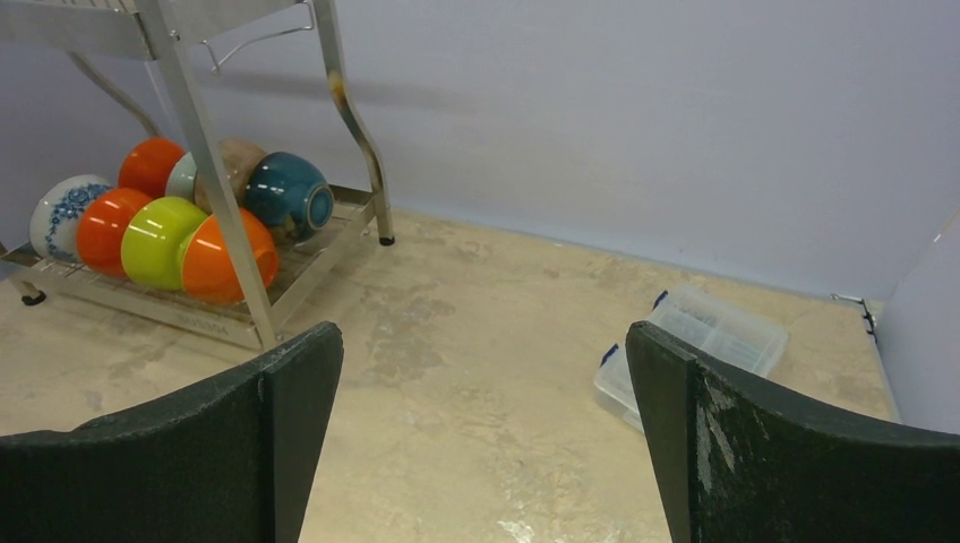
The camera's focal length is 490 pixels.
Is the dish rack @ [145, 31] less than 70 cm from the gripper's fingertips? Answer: yes
